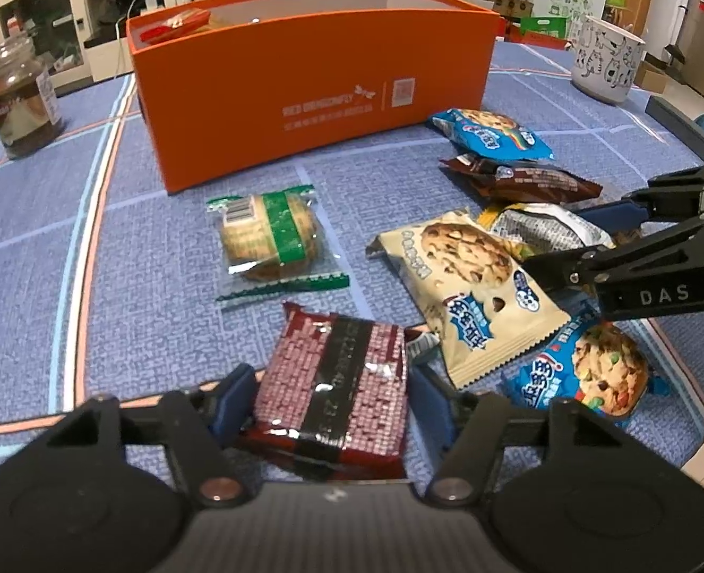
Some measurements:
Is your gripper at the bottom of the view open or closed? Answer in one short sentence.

Its fingers are apart, so it is open, with a snack packet between them.

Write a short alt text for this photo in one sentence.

Robot grippers reach for wrapped snacks on a blue tablecloth in front of a box.

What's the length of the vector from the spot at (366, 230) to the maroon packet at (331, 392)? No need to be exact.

Around 117 millimeters, point to point.

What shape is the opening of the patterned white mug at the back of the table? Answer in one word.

Round

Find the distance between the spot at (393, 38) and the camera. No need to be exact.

I'd say 237 millimeters.

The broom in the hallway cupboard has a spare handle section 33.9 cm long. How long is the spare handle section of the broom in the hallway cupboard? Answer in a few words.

33.9 cm

